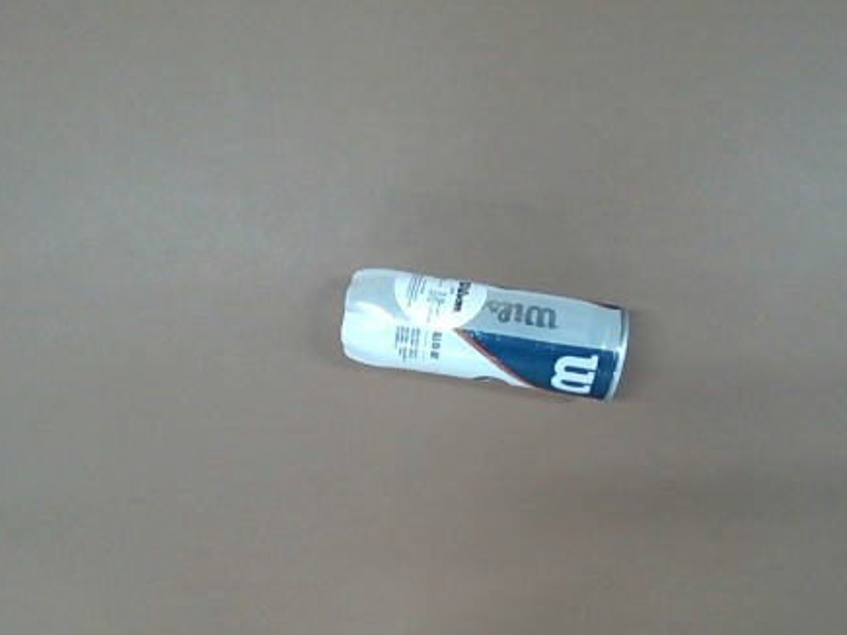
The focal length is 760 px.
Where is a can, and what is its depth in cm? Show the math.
Pixel: (417, 322)
Endpoints: (345, 312), (623, 353)
Apparent span = √((623 − 345)² + (353 − 312)²) = 281 px
True span ≈ 20.7 cm
Depth = focal length × true span ÷ apparent span = 760 × 20.7 ÷ 281 = 56.0 cm
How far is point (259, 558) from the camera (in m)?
0.669
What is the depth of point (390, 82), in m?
0.594
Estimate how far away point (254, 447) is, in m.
0.651
